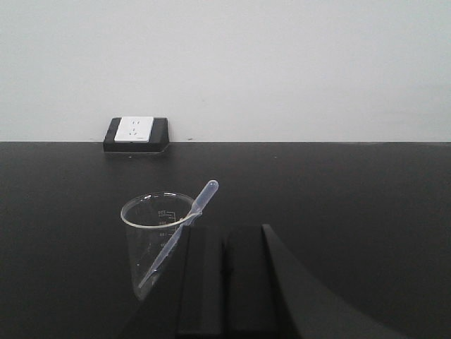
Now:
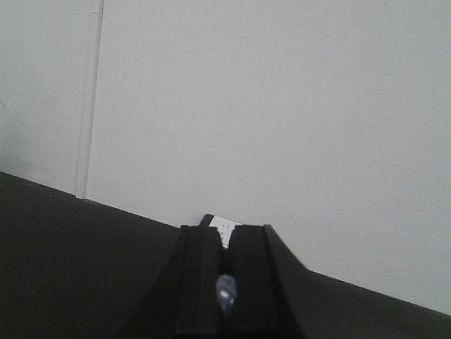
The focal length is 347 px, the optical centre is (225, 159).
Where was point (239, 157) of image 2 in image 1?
[130, 48]
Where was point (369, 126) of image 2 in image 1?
out of view
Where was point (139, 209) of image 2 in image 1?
[39, 134]
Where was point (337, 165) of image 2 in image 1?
[228, 31]
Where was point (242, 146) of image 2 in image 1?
[130, 34]
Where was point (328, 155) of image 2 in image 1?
[217, 22]
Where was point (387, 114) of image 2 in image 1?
out of view
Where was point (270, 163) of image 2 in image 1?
[163, 46]
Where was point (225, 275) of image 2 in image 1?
on the gripper
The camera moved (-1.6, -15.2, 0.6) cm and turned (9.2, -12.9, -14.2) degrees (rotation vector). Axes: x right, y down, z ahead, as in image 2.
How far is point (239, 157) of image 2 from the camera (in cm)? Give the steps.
Match in image 1: (130, 48)
Lens distortion: small
With the camera's turn undone = (130, 48) rotated by (-9.2, 12.9, 14.2) degrees = (233, 100)
Parallax in y = 100 - 157 = -57 px
Pixels from centre = 100 - 159 = -59 px
Depth = (focal length * move down - pixels from centre * move ahead) / parallax = (347 * (-15.2) - (-59) * 0.6) / (-57) = (-5274.4 - (-35.4)) / (-57) = -5239 / (-57) = 91.9 cm
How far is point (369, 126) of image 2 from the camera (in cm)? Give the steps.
Match in image 1: out of view, so can't triangulate
Depth: about 79.4 cm
